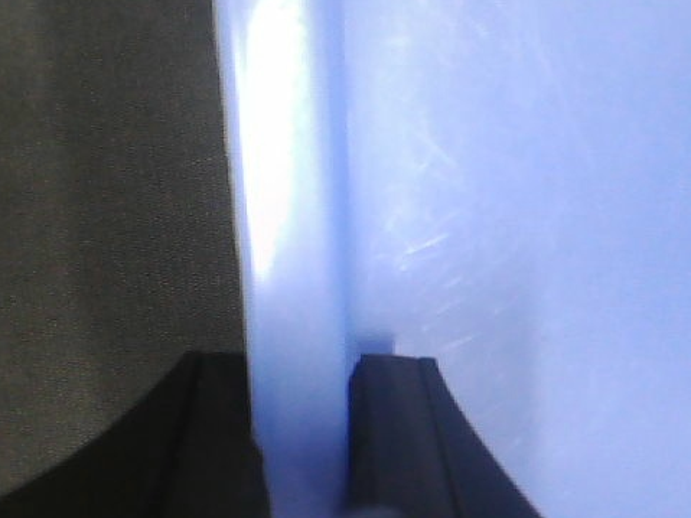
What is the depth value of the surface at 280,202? The camera is 0.098m from the surface at 280,202.
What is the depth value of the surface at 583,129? The camera is 0.134m from the surface at 583,129.
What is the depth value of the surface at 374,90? The camera is 0.132m from the surface at 374,90.
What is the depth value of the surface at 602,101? The camera is 0.133m from the surface at 602,101.
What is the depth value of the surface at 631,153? The camera is 0.136m from the surface at 631,153.
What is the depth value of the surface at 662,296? The camera is 0.144m from the surface at 662,296.
